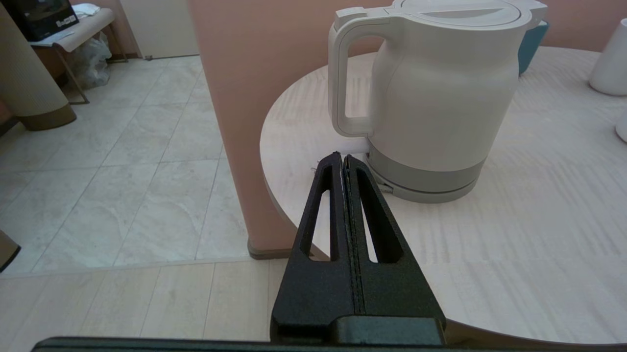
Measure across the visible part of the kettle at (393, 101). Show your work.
Physical size ~ 17.3 cm
Opposite edges: (328, 101), (510, 101)
Size in pixels = 510 - 328 = 182 px
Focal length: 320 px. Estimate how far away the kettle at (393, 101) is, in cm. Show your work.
Depth = focal length * physical size / size in pixels = 320 * 17.3 / 182 = 30.4 cm
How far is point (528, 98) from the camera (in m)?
0.534
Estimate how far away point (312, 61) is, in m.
0.705
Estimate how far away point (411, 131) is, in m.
0.307
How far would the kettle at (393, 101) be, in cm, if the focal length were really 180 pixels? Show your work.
Depth = focal length * physical size / size in pixels = 180 * 17.3 / 182 = 17.1 cm
